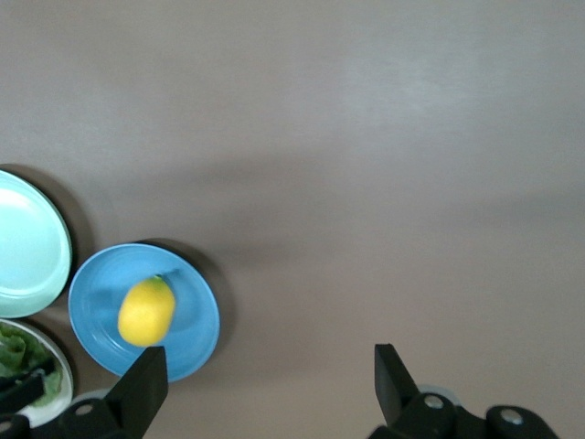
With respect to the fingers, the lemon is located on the left.
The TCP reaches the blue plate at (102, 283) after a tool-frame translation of 9.3 inches left, 2.2 inches down and 11.5 inches forward.
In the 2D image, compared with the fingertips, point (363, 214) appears higher.
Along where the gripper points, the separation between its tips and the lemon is 9.5 inches.
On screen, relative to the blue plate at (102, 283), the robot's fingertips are lower.
